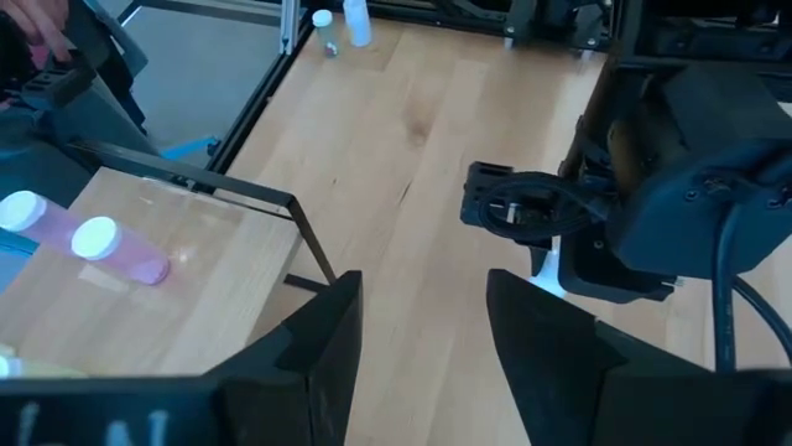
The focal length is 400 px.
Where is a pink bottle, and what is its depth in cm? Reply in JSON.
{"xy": [105, 243], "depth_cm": 23.8}
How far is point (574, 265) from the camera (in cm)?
22.5
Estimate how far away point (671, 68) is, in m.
0.17
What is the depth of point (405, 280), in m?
0.42
